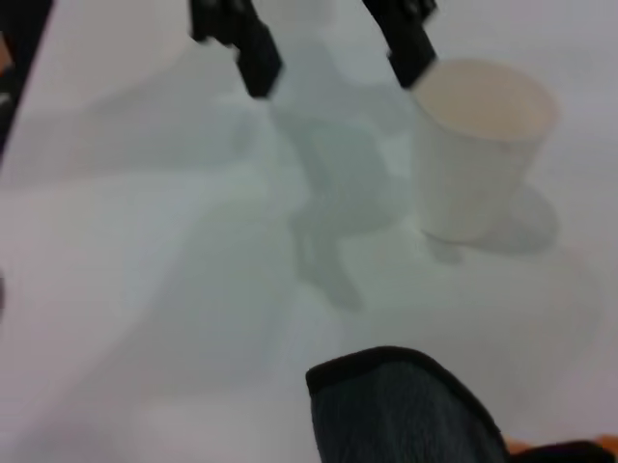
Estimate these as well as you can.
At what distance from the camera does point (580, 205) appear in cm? 37 cm
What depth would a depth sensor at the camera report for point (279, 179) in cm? 38 cm
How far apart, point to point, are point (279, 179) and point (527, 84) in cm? 16 cm
